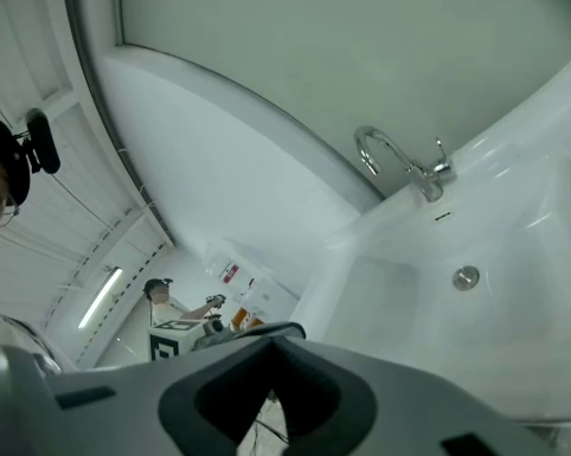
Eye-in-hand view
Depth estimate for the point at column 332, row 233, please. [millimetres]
807 mm
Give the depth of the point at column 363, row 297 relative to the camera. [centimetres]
52.3 cm
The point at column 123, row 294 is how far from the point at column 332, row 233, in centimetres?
512.3 cm
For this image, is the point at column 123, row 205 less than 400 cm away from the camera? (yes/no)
Yes
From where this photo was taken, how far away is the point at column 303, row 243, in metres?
1.036 m
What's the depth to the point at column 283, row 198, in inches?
32.8 in
